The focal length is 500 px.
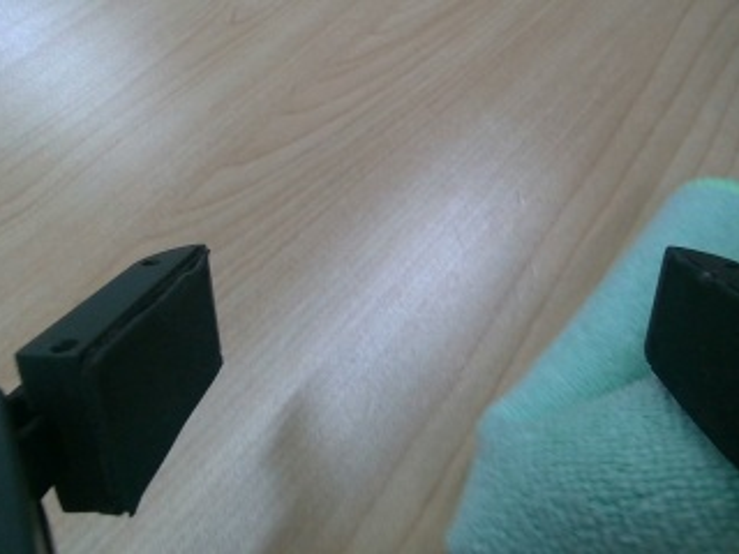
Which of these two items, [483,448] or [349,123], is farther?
[349,123]

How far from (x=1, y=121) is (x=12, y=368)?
0.323 feet

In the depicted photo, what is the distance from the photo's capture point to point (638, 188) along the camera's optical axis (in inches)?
6.45

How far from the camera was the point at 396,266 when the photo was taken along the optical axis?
0.15 metres

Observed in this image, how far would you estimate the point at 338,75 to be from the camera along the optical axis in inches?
7.57

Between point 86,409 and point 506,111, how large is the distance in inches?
6.44

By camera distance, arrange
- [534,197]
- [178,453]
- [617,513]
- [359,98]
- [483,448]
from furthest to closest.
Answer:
[359,98], [534,197], [178,453], [483,448], [617,513]

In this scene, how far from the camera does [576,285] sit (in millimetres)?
149

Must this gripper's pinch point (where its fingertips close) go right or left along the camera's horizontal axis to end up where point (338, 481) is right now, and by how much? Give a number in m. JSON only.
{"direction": "left", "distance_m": 0.025}

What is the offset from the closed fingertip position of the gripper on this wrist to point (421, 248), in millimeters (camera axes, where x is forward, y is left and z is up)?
(47, 1, 11)

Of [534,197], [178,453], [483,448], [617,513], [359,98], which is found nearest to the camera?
[617,513]

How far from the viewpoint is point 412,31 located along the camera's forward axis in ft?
0.66

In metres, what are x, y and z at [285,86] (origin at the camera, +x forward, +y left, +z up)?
(0.191, 0.031, 0.072)

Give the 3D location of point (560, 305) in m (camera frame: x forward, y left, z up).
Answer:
(0.147, -0.057, -0.009)

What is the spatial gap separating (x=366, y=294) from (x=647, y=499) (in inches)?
3.62

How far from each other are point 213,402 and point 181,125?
103mm

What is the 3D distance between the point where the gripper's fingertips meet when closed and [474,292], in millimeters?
42

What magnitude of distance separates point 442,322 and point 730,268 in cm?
7.9

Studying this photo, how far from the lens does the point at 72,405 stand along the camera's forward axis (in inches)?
2.56

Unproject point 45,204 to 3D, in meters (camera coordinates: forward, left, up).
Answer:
(0.172, 0.107, 0.024)

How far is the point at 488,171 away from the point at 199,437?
121 mm

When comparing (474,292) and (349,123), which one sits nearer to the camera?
(474,292)

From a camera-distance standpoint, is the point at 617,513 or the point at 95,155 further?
the point at 95,155

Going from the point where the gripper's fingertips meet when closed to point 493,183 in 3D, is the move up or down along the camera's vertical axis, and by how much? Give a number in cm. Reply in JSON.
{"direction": "up", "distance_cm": 3.4}

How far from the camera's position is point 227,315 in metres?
0.15

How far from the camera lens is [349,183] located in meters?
0.17

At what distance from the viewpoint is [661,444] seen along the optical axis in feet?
0.27
